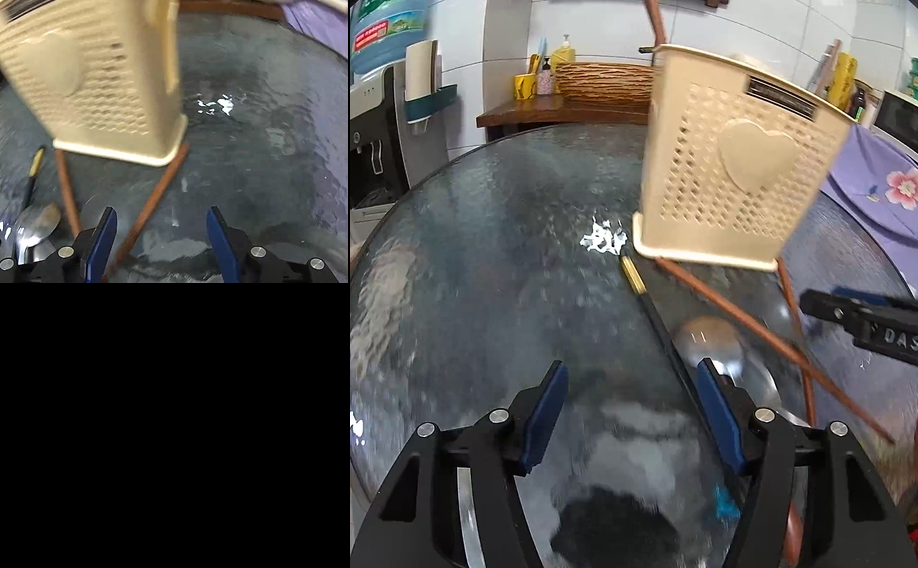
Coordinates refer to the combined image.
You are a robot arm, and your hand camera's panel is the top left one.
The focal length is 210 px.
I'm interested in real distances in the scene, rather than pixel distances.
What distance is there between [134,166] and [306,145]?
0.161m

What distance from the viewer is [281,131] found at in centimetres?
18.8

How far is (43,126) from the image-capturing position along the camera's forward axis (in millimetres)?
233

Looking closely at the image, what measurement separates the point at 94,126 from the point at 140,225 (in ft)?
0.281

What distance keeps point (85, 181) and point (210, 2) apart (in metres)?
0.653

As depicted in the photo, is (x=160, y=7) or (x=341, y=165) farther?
(x=341, y=165)

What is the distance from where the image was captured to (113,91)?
0.125m

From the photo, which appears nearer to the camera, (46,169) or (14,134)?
(46,169)

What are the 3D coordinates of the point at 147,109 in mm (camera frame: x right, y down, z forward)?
(-17, -20, 132)

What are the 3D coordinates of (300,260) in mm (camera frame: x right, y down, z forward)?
(90, 80, 111)

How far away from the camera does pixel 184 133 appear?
0.197m

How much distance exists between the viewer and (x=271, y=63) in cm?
27.5

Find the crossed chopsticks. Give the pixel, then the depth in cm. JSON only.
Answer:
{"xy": [154, 203], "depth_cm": 15.1}

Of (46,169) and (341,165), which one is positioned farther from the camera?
(46,169)

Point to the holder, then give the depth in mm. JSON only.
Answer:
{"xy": [96, 79], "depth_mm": 120}

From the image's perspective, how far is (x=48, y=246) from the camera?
122mm

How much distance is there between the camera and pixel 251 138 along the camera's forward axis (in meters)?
0.186

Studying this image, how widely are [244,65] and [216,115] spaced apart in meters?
0.117

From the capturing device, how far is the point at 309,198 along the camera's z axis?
14.0 cm
